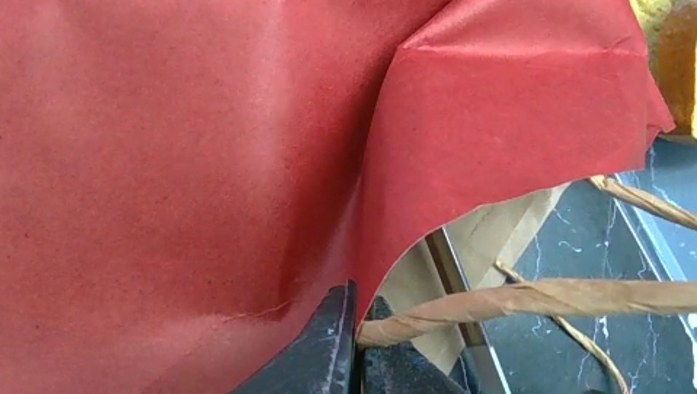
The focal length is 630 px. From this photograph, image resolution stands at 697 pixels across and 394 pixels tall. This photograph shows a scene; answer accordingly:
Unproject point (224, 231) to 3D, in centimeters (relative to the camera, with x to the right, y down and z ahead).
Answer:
(-3.1, 0.9, 16.0)

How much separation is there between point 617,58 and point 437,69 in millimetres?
43

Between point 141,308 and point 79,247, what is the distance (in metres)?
0.022

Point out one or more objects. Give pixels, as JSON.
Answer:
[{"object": "twisted paper handle", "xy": [664, 297]}]

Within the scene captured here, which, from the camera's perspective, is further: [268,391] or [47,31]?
[47,31]

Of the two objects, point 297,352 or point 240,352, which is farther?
point 240,352

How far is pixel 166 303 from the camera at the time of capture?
0.533 feet

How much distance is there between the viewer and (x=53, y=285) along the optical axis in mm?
163

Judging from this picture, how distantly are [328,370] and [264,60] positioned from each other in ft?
0.289

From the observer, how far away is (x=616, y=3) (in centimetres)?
15.8

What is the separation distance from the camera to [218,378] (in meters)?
0.155

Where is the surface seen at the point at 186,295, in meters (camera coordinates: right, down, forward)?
(-0.041, 0.026, 0.162)

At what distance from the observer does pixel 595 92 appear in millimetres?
144

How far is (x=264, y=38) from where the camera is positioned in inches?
6.17

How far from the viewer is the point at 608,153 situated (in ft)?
0.433

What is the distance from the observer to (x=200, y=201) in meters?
0.160

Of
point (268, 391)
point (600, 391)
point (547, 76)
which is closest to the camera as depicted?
point (268, 391)

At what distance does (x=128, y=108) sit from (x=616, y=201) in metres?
0.267
